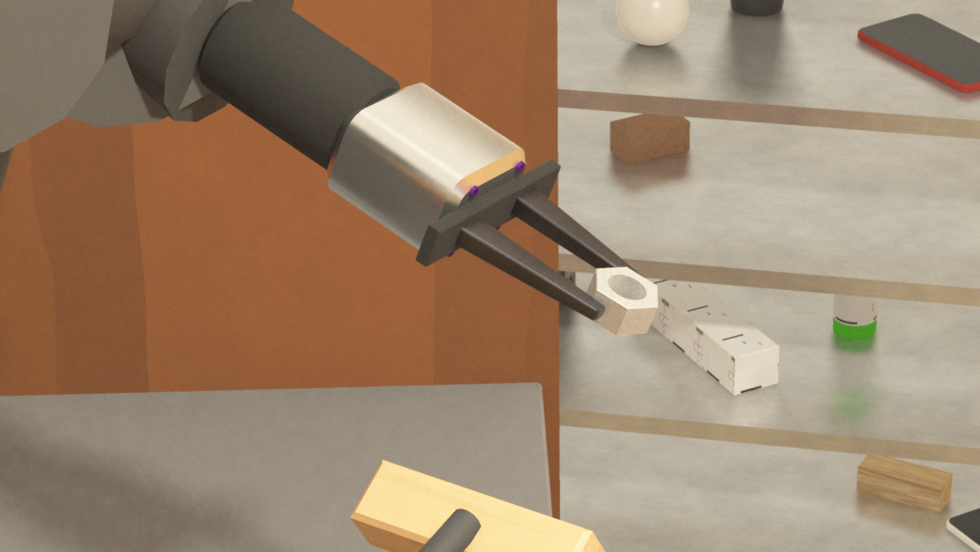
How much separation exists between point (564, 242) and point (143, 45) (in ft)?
0.624

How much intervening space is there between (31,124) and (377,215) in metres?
0.203

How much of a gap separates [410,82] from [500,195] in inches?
17.62

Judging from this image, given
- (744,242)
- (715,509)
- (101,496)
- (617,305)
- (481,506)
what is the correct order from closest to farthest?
1. (481,506)
2. (617,305)
3. (101,496)
4. (744,242)
5. (715,509)

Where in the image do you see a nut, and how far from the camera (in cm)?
(624, 300), 122.3 cm

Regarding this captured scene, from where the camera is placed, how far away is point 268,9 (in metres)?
1.284

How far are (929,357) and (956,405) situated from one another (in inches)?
3.68

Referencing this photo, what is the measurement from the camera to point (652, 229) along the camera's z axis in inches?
114.34

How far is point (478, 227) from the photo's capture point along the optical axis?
4.056 ft

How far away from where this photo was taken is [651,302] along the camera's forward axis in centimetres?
122.8

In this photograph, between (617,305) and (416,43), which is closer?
(617,305)

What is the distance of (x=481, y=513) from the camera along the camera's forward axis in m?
1.105

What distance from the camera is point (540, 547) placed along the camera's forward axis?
1089 millimetres

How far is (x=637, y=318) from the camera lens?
122.6cm

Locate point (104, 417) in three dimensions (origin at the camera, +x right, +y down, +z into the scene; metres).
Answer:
(-0.216, 0.079, 1.753)

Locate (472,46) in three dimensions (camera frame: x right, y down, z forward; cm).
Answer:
(-1.0, -12.4, 168.3)

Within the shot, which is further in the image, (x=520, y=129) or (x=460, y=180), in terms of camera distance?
(x=520, y=129)

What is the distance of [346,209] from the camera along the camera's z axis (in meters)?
1.726
